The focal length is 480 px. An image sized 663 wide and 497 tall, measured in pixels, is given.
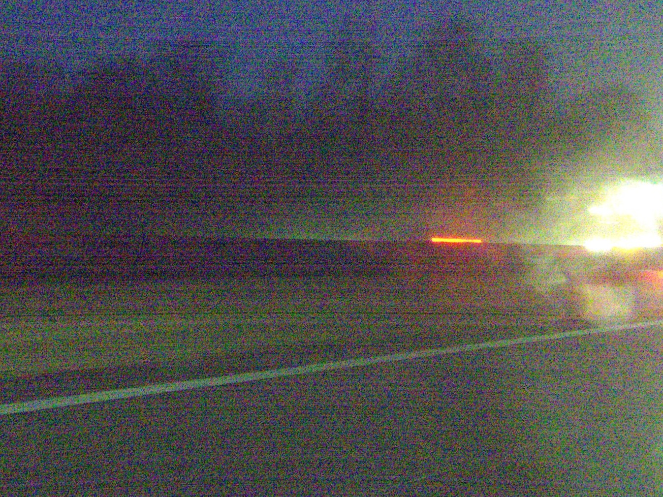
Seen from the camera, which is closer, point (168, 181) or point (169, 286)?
point (169, 286)

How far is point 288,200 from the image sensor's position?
39.9m

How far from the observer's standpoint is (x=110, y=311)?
18.9 feet

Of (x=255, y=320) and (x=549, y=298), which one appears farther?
(x=549, y=298)

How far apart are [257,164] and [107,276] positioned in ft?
104

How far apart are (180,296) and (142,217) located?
29.0 m

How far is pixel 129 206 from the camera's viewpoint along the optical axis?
32.3 meters

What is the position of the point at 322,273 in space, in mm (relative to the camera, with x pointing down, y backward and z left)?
(374, -7467, 153)

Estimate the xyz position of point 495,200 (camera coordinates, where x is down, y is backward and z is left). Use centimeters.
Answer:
(-575, -6049, -2018)

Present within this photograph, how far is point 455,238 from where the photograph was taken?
12261mm

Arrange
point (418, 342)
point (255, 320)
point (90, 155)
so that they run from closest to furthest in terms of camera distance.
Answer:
point (255, 320)
point (418, 342)
point (90, 155)

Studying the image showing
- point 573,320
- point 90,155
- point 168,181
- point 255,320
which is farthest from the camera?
point 168,181

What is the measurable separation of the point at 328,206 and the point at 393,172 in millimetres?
9277

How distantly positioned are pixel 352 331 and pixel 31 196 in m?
29.4

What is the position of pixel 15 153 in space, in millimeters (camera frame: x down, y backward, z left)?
(-5620, -28953, 19460)

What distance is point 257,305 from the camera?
267 inches

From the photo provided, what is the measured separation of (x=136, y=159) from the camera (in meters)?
31.8

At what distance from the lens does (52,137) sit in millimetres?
29687

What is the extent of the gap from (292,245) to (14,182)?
27188 millimetres

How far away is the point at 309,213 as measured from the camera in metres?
40.5

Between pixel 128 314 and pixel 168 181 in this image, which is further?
pixel 168 181

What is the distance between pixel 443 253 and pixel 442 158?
4970 centimetres

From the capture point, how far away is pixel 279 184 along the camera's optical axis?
1548 inches
